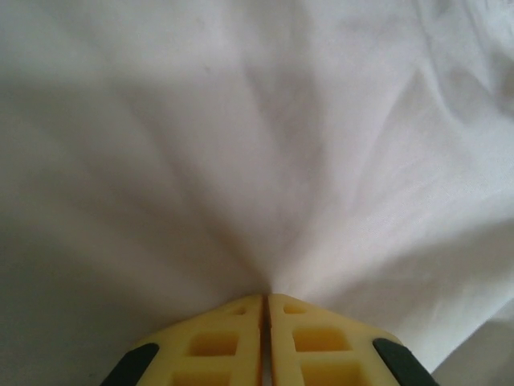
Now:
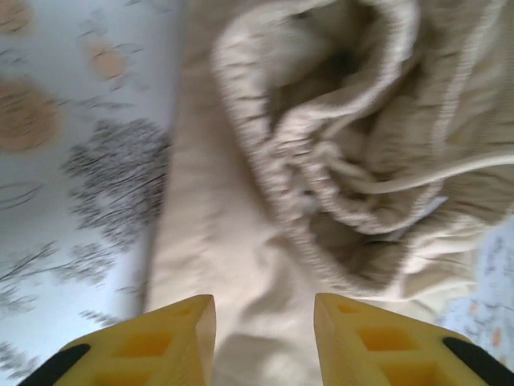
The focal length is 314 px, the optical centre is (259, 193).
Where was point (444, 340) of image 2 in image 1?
on the gripper
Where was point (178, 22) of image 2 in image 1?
out of view
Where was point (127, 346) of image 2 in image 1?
on the gripper
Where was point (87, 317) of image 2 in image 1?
out of view
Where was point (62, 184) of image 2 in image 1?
out of view
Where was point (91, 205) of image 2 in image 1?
out of view
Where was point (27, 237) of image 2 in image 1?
out of view
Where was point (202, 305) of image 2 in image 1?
on the gripper
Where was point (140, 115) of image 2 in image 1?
out of view
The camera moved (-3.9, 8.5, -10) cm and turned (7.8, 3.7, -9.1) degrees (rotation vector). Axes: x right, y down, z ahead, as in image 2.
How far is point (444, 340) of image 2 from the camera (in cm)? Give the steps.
In image 1: it moves with the camera, so can't triangulate
Depth ≈ 6.2 cm
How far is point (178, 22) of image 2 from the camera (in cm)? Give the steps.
In image 1: out of view, so can't triangulate
Depth ≈ 15.2 cm
